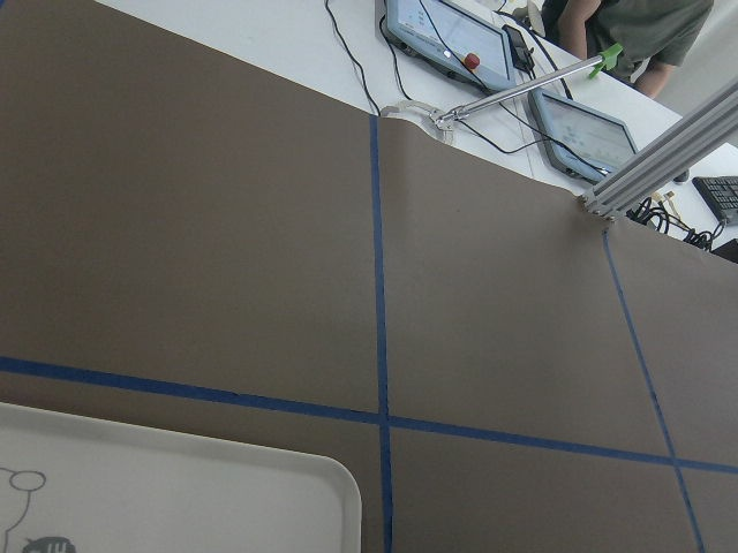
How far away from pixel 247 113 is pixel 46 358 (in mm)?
328

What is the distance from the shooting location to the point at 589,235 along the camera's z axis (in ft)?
2.622

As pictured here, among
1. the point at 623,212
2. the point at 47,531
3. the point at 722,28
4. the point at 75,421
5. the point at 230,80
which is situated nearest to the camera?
the point at 47,531

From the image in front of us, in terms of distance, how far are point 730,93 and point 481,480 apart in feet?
1.811

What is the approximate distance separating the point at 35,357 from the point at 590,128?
3.734 ft

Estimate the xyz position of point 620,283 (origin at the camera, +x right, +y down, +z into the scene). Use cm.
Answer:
(36.4, 0.7, 77.6)

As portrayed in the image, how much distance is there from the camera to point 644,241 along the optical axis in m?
0.871

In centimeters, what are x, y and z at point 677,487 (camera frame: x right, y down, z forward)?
(35.8, 24.3, 62.1)

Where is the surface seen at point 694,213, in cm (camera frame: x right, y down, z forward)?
(78.2, -15.8, 128.7)

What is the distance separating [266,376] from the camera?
0.443 meters

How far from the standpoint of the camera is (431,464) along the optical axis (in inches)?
18.81

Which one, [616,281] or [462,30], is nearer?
[616,281]

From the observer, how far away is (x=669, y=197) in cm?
125.5

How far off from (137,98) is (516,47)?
3.104 feet

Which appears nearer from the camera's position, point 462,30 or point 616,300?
point 616,300

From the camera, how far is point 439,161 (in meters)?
0.708

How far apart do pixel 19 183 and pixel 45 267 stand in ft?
0.255

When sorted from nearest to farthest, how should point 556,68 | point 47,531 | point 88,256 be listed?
point 47,531 < point 88,256 < point 556,68

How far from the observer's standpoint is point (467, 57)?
101.3cm

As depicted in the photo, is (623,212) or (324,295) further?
(623,212)

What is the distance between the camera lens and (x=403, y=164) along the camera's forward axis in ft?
2.189

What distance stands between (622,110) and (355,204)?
43.18 inches

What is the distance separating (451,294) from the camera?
595 mm
